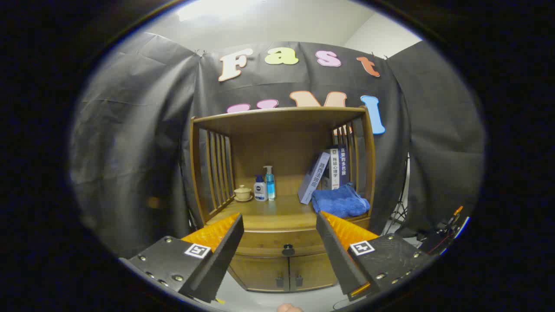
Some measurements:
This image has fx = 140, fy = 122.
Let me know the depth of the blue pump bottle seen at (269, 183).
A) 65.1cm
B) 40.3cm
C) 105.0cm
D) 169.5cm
A
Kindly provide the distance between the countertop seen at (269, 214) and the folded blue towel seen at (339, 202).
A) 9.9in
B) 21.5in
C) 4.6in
A
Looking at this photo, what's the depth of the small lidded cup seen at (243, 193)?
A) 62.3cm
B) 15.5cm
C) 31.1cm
A
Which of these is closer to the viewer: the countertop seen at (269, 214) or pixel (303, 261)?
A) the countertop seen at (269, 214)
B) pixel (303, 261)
B
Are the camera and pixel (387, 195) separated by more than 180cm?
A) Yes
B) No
B
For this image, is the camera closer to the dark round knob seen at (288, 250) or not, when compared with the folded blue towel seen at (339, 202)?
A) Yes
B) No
A
